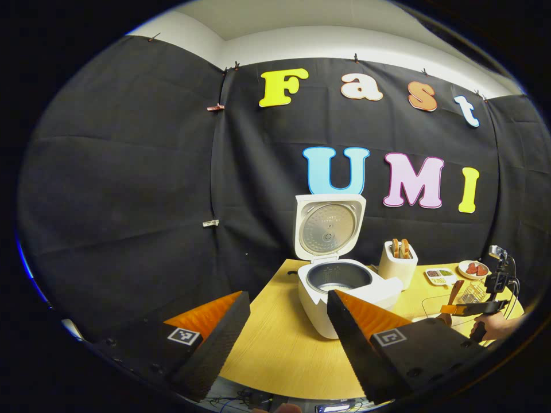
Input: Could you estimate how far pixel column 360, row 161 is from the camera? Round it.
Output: ~0.79 metres
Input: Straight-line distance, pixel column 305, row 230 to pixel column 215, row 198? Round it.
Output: ~0.59 metres
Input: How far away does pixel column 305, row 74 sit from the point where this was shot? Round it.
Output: ~0.76 metres
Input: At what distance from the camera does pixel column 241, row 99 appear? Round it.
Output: ~0.87 metres
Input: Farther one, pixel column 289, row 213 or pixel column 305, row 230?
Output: pixel column 289, row 213
